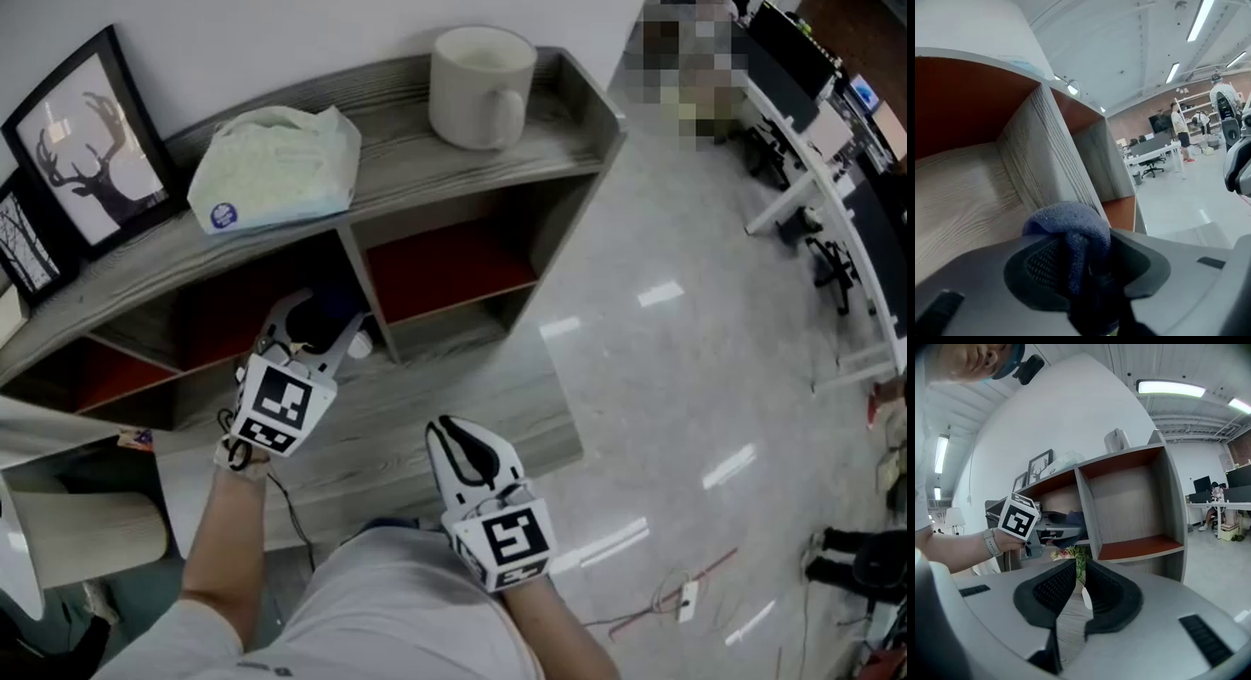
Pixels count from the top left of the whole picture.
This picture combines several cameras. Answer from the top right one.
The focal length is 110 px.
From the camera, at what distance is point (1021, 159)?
0.141 metres

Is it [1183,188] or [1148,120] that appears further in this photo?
[1148,120]

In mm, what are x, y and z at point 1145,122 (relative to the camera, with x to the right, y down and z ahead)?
(2387, -1793, 3742)

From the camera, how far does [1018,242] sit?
68 millimetres

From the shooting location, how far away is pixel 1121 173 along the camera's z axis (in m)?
0.346

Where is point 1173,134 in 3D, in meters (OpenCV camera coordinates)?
(3.407, -1.310, 3.385)

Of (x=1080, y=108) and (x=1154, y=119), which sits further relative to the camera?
(x=1154, y=119)

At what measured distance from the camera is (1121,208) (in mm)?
308

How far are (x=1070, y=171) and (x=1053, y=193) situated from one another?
4.0 cm

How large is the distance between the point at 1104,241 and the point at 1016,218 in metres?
0.146

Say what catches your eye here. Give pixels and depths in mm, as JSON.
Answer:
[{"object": "dark blue cloth", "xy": [1068, 229], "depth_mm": 84}]

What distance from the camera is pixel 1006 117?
0.124 metres

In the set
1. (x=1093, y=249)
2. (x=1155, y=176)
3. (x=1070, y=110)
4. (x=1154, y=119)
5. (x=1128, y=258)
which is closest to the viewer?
(x=1128, y=258)

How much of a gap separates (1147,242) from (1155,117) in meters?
4.833

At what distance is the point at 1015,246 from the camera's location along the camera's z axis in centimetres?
6.0

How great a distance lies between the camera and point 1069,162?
0.109 meters

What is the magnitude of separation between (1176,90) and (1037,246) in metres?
5.438

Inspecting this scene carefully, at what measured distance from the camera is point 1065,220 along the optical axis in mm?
86
